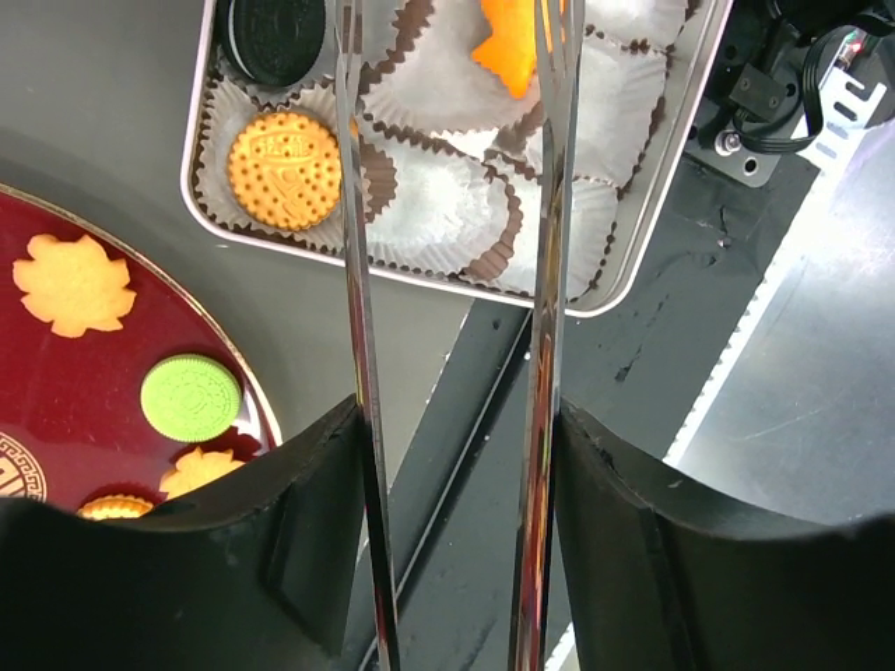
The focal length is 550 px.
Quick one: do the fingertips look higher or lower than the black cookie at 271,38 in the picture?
lower
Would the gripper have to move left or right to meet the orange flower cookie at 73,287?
left
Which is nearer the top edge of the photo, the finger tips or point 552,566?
the finger tips
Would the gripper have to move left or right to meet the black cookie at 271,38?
left
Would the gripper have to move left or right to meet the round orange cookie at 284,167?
left
